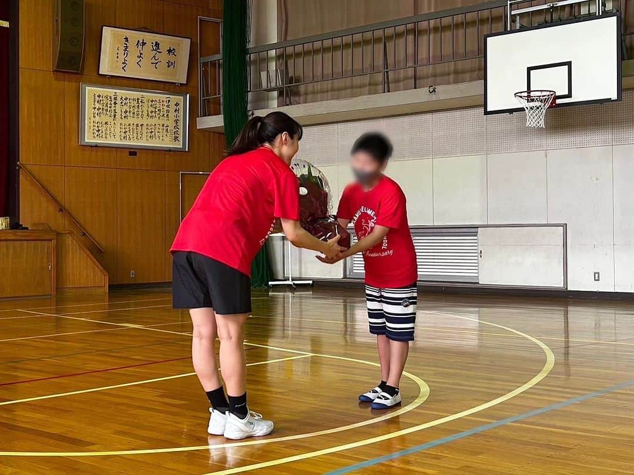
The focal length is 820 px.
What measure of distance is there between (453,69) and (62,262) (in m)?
6.16

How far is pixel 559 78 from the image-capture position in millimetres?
9476

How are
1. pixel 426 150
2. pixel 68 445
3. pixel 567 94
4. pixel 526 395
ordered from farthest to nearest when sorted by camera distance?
pixel 426 150 > pixel 567 94 > pixel 526 395 > pixel 68 445

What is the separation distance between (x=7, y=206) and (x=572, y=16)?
8.35 m

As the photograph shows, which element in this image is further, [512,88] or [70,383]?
[512,88]

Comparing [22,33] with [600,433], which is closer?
[600,433]

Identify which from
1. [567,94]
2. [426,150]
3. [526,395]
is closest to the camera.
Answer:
[526,395]

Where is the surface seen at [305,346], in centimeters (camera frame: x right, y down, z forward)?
(-9, 81, 609)

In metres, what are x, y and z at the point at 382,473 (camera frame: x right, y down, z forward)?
(0.22, 0.80, 2.77)

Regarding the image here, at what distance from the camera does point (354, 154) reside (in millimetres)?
3953

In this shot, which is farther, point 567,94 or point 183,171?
point 183,171

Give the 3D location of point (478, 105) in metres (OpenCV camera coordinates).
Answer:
(2.25, -1.83, 11.41)

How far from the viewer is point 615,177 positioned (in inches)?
406

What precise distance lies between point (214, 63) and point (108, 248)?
3783 mm

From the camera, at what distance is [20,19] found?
39.8 ft

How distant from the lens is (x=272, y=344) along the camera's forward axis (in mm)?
6199

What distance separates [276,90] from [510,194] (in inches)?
174

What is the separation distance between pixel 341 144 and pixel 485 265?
312 centimetres

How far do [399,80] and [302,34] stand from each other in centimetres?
220

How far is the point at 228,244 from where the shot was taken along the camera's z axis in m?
3.28

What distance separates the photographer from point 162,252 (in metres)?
13.8

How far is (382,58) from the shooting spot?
12.2 m

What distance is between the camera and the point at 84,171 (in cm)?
1282
